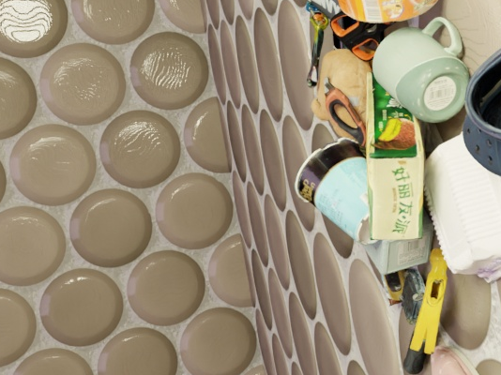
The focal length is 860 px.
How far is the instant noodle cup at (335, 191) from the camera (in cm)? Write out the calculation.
Opposite edges: (352, 140), (353, 239)
Real size ≈ 13.3 cm
Apparent size = sqrt((353 - 352)^2 + (239 - 140)^2) = 99 px
Depth = focal length * real size / apparent size = 860 * 13.3 / 99 = 115.5 cm
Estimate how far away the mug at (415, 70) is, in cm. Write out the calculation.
Opposite edges: (436, 17), (436, 124)
Real size ≈ 12.4 cm
Apparent size = 124 - 17 = 107 px
Depth = focal length * real size / apparent size = 860 * 12.4 / 107 = 99.7 cm
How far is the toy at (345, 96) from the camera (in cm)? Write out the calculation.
Opposite edges: (346, 49), (337, 135)
Real size ≈ 13.4 cm
Apparent size = sqrt((346 - 337)^2 + (135 - 49)^2) = 86 px
Depth = focal length * real size / apparent size = 860 * 13.4 / 86 = 134.0 cm
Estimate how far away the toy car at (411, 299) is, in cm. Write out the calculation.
Opposite edges: (415, 267), (410, 323)
Real size ≈ 8.2 cm
Apparent size = sqrt((415 - 410)^2 + (323 - 267)^2) = 56 px
Depth = focal length * real size / apparent size = 860 * 8.2 / 56 = 125.9 cm
